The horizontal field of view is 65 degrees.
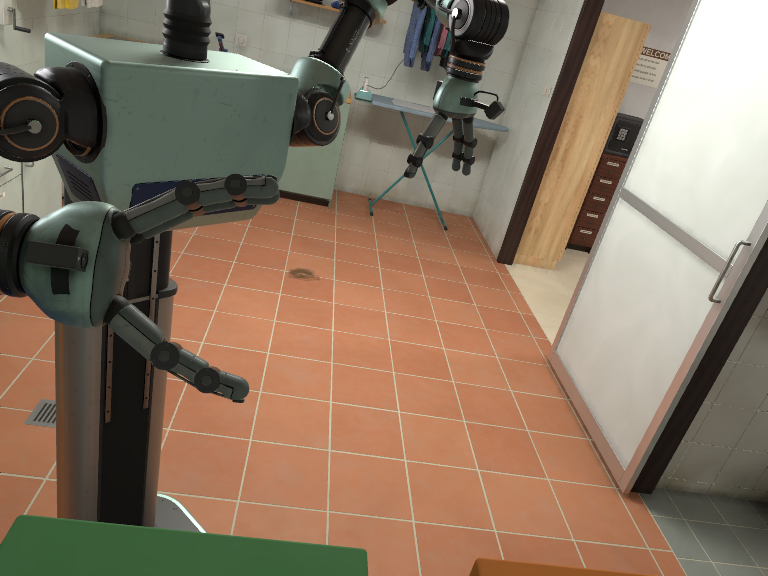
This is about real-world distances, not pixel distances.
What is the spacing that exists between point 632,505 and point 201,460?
168.8 cm

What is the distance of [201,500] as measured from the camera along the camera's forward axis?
1.95m

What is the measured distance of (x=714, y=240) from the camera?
2181mm

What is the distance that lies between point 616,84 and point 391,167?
75.27 inches

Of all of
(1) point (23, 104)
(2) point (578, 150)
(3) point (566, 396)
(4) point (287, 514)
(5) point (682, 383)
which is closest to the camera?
(1) point (23, 104)

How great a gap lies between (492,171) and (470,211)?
0.46 m

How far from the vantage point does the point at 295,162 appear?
455.8 centimetres

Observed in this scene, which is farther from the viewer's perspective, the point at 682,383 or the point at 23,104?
the point at 682,383

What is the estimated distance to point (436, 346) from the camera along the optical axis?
10.475 ft

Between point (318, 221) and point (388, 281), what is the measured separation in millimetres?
955

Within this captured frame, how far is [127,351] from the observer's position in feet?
3.85

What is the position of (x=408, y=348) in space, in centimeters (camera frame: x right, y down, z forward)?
(12.7, 31.4, 310.8)

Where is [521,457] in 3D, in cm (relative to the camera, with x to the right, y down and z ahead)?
(57.8, 71.3, 252.1)

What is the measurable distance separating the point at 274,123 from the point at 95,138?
0.28 meters

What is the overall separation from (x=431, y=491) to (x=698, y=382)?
1.08 metres

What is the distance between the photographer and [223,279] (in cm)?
332.1

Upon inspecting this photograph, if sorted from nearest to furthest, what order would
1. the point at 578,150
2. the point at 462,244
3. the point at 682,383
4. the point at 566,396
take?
the point at 682,383, the point at 566,396, the point at 578,150, the point at 462,244

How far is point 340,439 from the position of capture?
2.37 metres

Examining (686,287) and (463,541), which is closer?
(463,541)

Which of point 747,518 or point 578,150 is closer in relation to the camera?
point 747,518

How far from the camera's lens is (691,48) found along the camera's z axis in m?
2.53

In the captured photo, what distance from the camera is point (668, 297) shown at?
7.831 feet

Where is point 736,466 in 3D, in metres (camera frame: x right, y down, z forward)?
(1.481, 0.750, 2.518)
